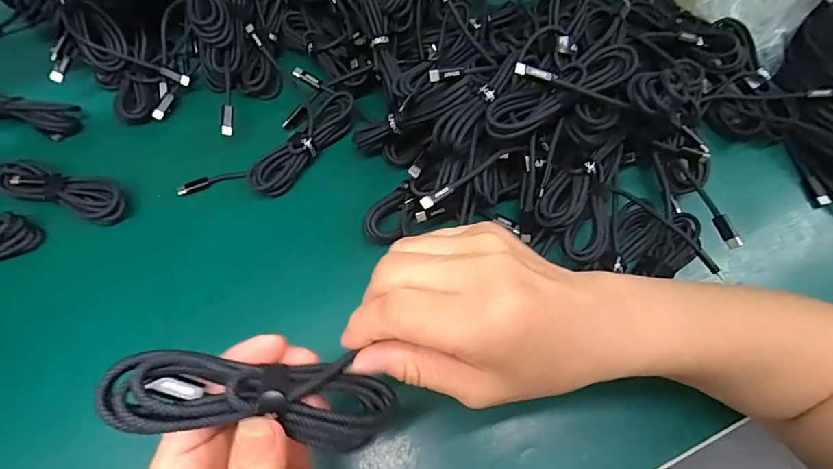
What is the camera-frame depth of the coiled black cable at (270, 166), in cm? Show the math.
Edge pixels: (182, 196), (348, 92)
Real size parallel to the image plane ≈ 16.9 cm
Size in pixels = sqrt((348 - 182)^2 + (196 - 92)^2) = 196 px
Focal length ≈ 460 px
Distance from the camera = focal length * real size / size in pixels = 460 * 16.9 / 196 = 39.7 cm
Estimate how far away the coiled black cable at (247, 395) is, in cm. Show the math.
Edge pixels: (97, 385), (393, 413)
Real size parallel to the image plane ≈ 12.1 cm
Size in pixels = sqrt((393 - 97)^2 + (413 - 385)^2) = 297 px
Distance from the camera = focal length * real size / size in pixels = 460 * 12.1 / 297 = 18.7 cm
